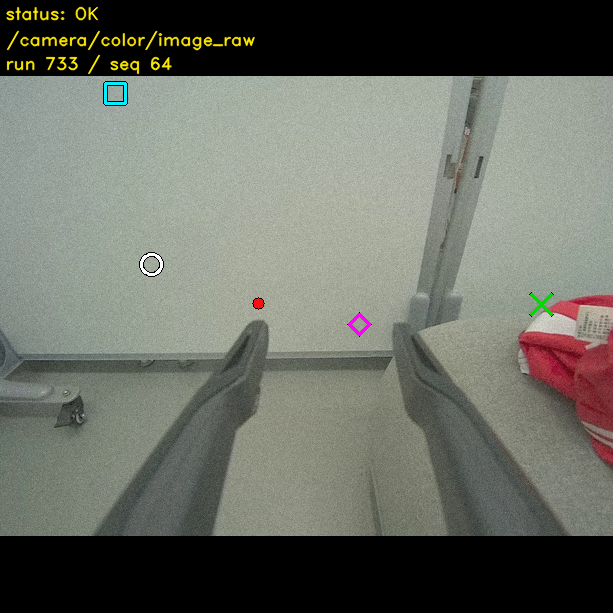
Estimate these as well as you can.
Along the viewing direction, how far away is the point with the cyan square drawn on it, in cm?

45.6 cm.

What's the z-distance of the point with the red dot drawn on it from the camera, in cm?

64.4 cm.

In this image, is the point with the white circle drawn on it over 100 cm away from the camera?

No.

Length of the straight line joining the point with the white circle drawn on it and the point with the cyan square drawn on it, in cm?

27.7 cm.

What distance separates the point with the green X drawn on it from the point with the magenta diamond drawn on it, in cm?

37.9 cm.

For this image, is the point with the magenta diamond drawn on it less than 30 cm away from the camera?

No.

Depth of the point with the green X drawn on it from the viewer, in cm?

62.4 cm.

